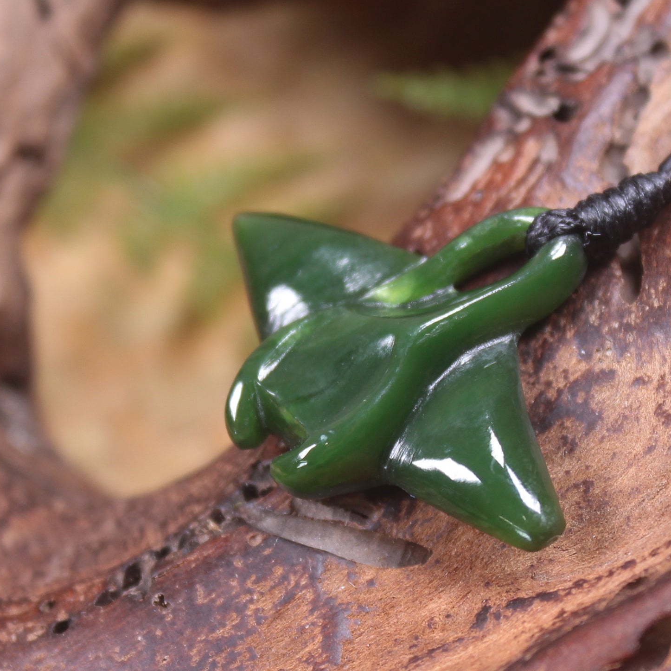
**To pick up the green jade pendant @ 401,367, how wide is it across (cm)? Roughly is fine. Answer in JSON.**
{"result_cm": 3}

